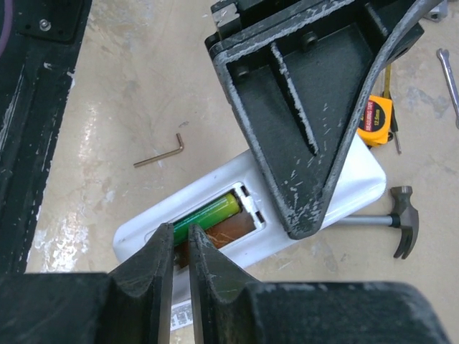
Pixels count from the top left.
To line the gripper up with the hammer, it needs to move 24.3 centimeters right.
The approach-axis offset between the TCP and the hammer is 11.8 centimeters.
